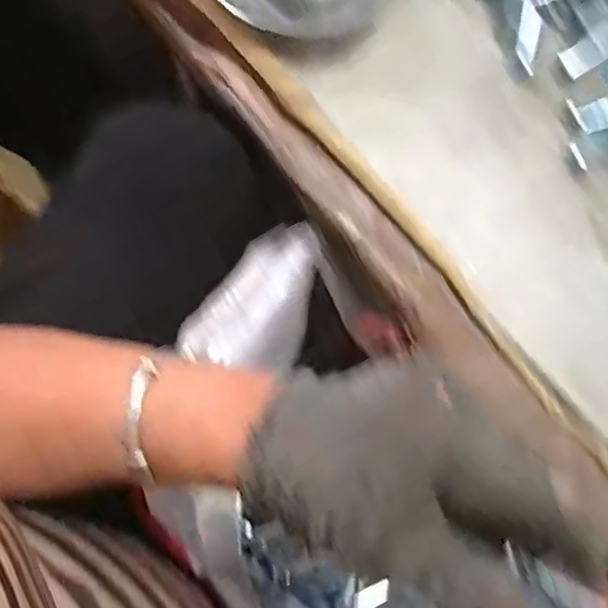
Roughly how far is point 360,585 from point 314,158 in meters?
0.315

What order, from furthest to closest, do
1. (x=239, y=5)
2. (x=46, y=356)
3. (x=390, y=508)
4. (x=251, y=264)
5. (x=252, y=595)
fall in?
1. (x=252, y=595)
2. (x=251, y=264)
3. (x=239, y=5)
4. (x=46, y=356)
5. (x=390, y=508)

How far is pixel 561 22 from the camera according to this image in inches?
15.92

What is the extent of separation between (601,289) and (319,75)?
0.198m

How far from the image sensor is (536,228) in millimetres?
398

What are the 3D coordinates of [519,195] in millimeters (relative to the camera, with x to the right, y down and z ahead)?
(122, -64, 399)

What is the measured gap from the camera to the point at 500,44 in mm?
407

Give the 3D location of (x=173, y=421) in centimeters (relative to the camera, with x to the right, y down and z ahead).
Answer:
(-5.8, 5.0, 29.4)

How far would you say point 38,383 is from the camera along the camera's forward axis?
31.1 centimetres

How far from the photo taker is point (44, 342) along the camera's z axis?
326 millimetres

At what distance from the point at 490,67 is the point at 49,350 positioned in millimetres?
299

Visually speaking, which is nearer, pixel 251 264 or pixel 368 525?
pixel 368 525

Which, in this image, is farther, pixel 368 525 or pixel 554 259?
pixel 554 259

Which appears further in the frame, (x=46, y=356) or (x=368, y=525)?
(x=46, y=356)

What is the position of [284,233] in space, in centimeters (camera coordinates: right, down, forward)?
(-1.4, -4.4, 41.1)

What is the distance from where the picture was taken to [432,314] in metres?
0.381

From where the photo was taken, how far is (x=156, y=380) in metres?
0.301

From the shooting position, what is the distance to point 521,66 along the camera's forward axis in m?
0.407

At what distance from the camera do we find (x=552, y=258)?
39.6cm

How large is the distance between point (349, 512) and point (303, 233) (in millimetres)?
201

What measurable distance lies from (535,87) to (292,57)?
0.475 feet

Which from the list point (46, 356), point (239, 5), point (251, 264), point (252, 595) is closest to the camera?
point (46, 356)

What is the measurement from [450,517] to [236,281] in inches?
8.46
